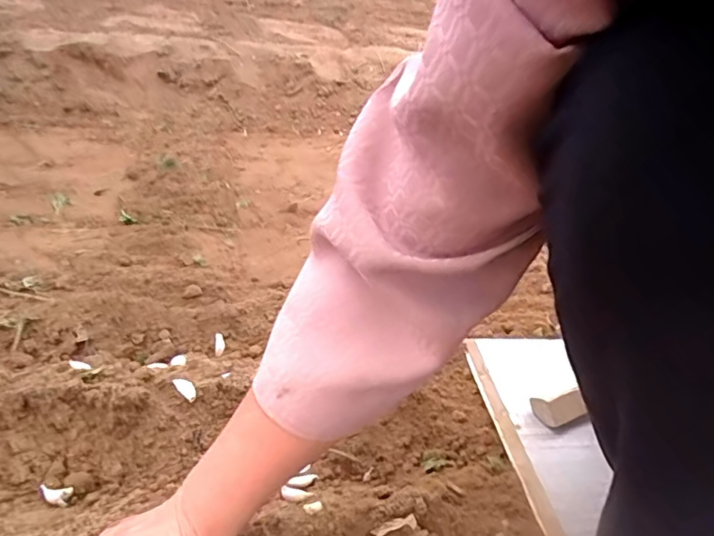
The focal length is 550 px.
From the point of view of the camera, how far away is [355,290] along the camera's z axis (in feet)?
0.977

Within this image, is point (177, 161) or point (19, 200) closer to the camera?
point (19, 200)

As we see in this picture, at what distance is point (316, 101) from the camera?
1321 millimetres

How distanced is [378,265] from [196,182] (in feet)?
2.399

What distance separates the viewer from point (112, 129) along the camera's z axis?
110.6 centimetres

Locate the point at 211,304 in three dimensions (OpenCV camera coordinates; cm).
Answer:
(-16.5, 4.1, 61.5)

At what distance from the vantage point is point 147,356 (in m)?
0.561

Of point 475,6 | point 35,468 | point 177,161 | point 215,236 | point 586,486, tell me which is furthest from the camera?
point 177,161

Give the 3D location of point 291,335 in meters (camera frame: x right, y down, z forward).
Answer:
(-0.037, 0.038, 0.310)

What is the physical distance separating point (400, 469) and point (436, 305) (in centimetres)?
27.2

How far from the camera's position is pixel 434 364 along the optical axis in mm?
291

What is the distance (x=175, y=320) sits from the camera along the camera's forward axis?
591 millimetres

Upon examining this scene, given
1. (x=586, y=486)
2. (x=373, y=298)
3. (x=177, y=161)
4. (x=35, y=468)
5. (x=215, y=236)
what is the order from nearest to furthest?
(x=373, y=298), (x=35, y=468), (x=586, y=486), (x=215, y=236), (x=177, y=161)

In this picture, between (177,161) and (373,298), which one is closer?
(373,298)

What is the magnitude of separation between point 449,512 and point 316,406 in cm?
19.2

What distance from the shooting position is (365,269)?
0.881 ft

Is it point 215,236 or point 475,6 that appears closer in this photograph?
point 475,6

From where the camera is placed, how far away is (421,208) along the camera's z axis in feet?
0.837

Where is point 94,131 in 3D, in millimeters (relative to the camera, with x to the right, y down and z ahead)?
(-531, -275, 1091)

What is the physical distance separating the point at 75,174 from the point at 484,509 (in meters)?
0.830

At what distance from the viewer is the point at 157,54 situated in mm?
1260

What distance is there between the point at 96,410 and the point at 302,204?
51.0 centimetres

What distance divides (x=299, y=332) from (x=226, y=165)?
2.587ft
